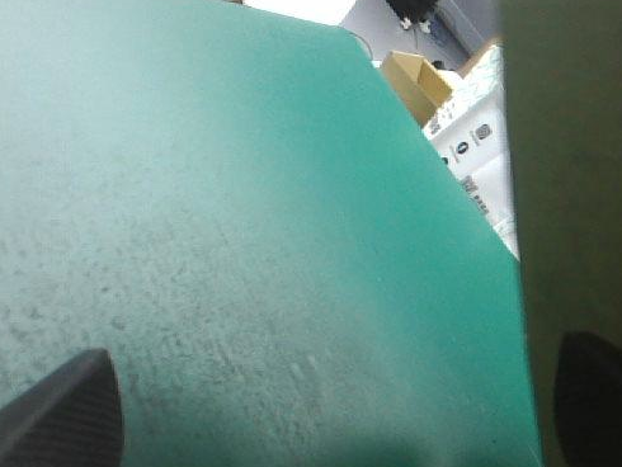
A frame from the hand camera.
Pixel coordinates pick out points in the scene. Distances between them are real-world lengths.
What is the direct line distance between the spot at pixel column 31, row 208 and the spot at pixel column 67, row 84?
Straight line: 14.0 cm.
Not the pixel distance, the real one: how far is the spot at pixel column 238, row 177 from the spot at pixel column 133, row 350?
Estimated: 22.7 cm.
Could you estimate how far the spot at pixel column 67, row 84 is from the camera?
50.9 cm or so.
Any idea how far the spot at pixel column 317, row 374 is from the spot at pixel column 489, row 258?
It's about 44.0 cm.
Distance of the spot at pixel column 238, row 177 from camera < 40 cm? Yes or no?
no
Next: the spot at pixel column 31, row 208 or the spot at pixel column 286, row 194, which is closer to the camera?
The spot at pixel column 31, row 208 is the nearer one.
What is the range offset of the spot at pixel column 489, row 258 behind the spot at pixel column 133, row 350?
Approximately 45.5 cm.
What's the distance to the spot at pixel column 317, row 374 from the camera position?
I'd estimate 49.3 cm.
